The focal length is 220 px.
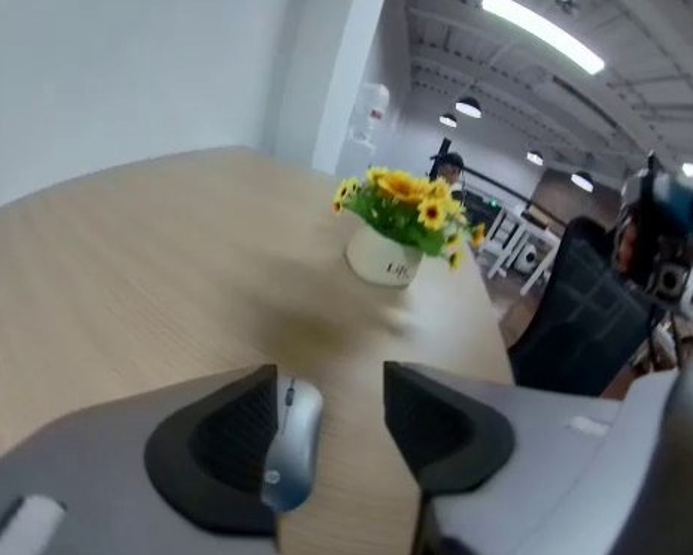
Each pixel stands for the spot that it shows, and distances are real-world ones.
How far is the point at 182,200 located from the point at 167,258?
0.614 feet

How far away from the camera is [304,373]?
213 mm

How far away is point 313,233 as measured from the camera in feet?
1.384

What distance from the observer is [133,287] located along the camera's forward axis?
199 mm

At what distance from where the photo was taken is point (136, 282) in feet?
0.672

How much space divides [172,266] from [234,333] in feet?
0.446

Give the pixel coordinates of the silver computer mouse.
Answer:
(292, 443)

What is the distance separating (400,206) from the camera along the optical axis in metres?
0.301

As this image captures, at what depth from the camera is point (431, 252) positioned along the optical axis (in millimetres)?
303

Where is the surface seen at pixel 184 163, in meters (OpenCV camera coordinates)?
(-0.462, -0.325, 0.499)

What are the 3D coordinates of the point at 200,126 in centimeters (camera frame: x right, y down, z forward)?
(-49.7, -52.3, 58.1)

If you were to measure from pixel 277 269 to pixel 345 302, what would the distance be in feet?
0.350

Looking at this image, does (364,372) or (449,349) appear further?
(449,349)

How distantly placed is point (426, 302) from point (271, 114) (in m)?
1.130

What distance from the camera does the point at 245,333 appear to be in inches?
8.68

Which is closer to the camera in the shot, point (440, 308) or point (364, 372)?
point (364, 372)

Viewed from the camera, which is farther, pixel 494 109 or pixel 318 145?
pixel 494 109

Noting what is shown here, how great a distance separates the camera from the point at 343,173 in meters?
1.752
